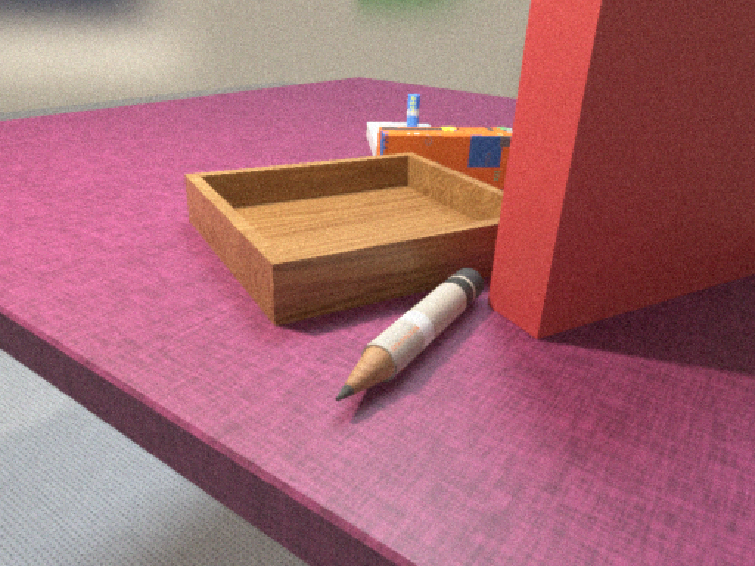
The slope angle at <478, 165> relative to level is 90 degrees.
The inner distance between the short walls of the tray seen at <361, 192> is 16.2 cm.
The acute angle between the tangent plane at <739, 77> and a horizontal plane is 90 degrees.
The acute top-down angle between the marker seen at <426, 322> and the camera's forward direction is 30 degrees.
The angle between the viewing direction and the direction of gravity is 64 degrees.
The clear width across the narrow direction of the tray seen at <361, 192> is 14.2 cm.
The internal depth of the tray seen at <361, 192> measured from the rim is 2.4 cm.
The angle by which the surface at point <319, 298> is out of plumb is 0 degrees.
